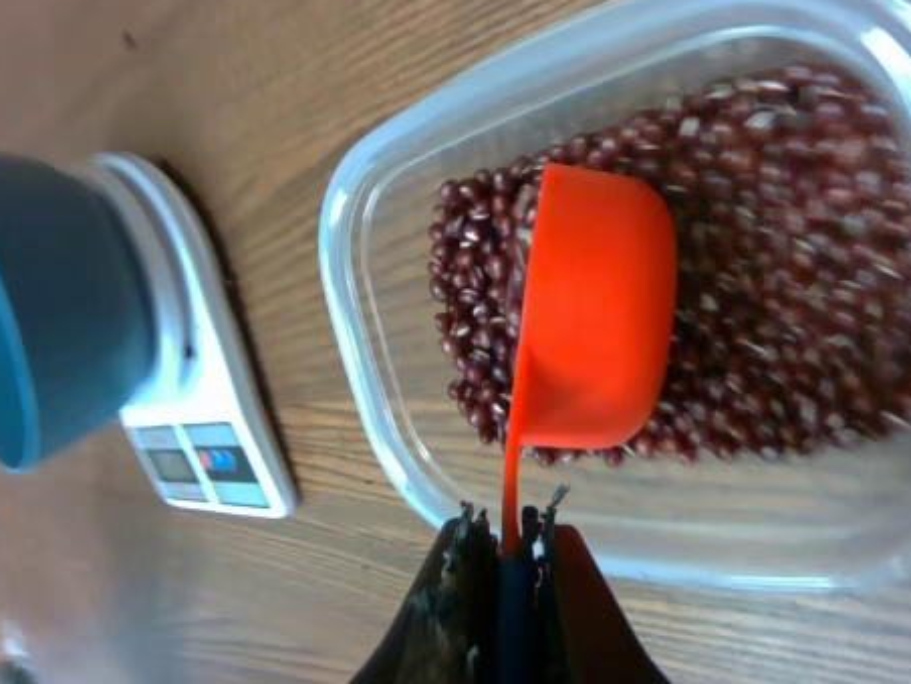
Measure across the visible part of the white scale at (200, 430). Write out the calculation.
Physical size: about 21.5 cm
Opposite edges: (108, 154), (225, 510)
Apparent size = sqrt((225 - 108)^2 + (510 - 154)^2) = 375 px
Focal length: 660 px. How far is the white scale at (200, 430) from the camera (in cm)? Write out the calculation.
Distance from the camera = focal length * physical size / apparent size = 660 * 21.5 / 375 = 37.8 cm
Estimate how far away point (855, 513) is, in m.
0.19
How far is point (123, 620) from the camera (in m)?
0.63
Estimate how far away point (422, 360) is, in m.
0.28
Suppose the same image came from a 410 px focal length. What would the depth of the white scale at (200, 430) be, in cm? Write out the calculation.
Distance from the camera = focal length * physical size / apparent size = 410 * 21.5 / 375 = 23.5 cm
